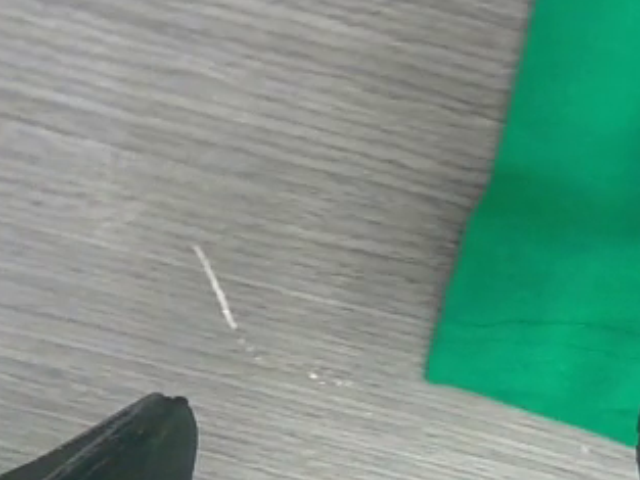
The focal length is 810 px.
Can you tell me which is farther away, the point at (x=221, y=417) or the point at (x=469, y=62)? Answer: the point at (x=221, y=417)
how far is the point at (x=471, y=346) from the point at (x=477, y=229) in real life
Give it in metres. Answer: 0.031m
Camera-to-point at (x=553, y=389) range (metres)? Answer: 0.201m
